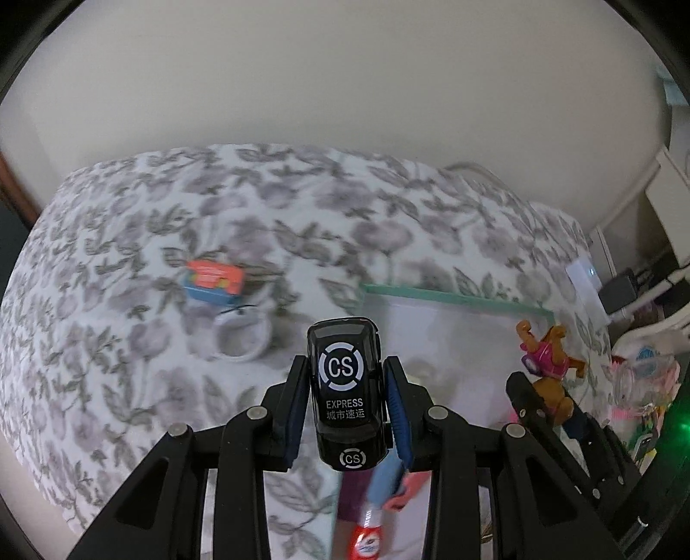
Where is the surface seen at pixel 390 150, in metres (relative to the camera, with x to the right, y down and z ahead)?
(0.076, -0.235, 0.378)

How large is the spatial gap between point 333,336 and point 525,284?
302 millimetres

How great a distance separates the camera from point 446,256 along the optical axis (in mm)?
292

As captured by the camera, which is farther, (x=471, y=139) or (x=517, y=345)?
(x=471, y=139)

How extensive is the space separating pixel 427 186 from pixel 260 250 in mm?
243

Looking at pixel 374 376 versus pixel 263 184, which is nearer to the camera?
pixel 374 376

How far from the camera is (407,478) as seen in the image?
0.555ft

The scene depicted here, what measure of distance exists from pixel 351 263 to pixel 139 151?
554 mm

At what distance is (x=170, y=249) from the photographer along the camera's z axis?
27.8 centimetres

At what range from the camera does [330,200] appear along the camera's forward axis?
31.6cm

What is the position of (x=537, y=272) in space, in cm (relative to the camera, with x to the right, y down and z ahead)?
(26.9, -3.1, 29.4)

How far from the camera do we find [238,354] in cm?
23.5

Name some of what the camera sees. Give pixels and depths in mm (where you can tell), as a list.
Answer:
- black toy car (347, 396): 98 mm
- white ring (239, 340)
- floral cloth (129, 366): 215 mm
- green-rimmed box (453, 297): 241 mm

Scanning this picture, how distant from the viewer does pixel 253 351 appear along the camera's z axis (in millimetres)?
220

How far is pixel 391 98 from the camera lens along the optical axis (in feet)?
0.98

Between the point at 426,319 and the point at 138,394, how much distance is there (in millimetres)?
317

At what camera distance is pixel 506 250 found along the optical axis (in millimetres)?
304
